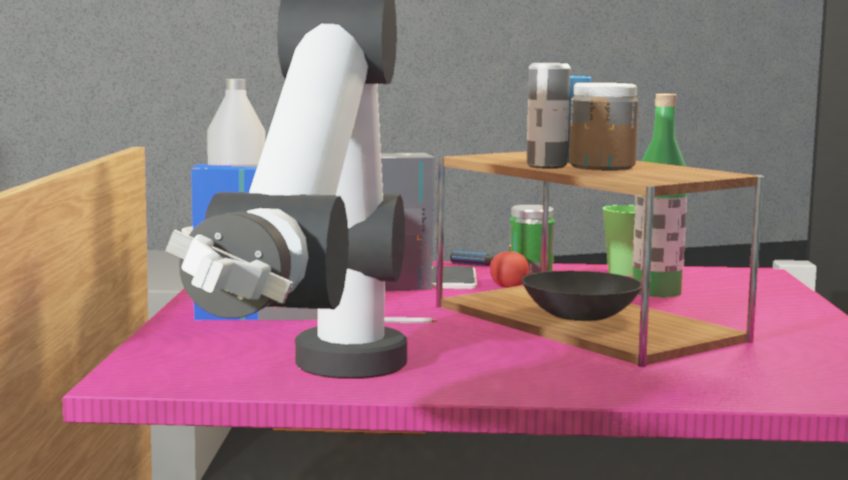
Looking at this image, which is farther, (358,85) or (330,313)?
(330,313)

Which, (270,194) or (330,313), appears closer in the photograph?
(270,194)

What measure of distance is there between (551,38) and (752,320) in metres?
4.141

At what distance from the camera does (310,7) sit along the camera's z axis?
49.80 inches

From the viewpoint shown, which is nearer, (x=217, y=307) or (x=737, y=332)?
(x=217, y=307)

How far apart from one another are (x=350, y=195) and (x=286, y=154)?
0.239m

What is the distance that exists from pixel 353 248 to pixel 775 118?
5.148m

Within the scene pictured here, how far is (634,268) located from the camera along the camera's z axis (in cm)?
186.5

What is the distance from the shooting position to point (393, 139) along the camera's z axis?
5.362 m

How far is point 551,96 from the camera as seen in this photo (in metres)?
1.569

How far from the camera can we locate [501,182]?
5601mm

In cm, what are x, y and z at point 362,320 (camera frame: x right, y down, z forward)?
(-7.0, 9.2, 140.1)

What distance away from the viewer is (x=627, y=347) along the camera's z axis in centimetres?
149.5

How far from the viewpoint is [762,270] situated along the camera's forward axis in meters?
2.071

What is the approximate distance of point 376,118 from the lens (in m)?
1.338

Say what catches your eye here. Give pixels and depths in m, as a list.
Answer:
- screwdriver (471, 258): 2.061 m

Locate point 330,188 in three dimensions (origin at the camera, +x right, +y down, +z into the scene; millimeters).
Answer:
(-86, -47, 1126)

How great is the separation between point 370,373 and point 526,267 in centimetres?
55.1
